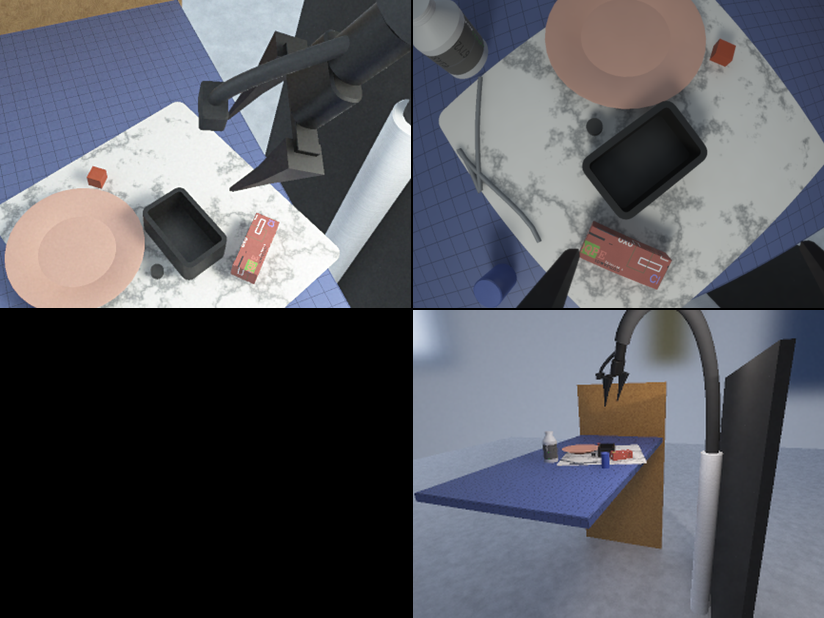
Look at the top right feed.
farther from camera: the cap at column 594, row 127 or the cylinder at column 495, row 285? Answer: cap
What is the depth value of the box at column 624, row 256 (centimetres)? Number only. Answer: 28.5
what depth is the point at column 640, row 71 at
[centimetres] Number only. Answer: 33.1
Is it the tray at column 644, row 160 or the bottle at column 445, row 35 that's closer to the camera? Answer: bottle
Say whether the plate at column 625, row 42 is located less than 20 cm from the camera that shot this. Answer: No.
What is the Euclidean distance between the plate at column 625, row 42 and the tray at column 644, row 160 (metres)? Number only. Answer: 0.140
